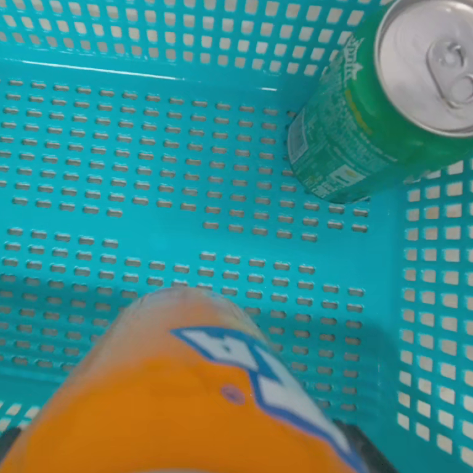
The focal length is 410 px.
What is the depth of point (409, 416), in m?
0.223
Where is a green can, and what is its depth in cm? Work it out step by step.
Pixel: (398, 93)
Endpoints: (346, 42), (468, 156)
Size in the image = sqrt((468 - 346)**2 + (156 - 42)**2) = 167 px
Actual size ~ 6.0 cm
Distance from the camera = focal length * actual size / size in the image = 410 * 6.0 / 167 = 14.7 cm
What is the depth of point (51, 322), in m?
0.251
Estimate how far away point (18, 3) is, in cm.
23.0
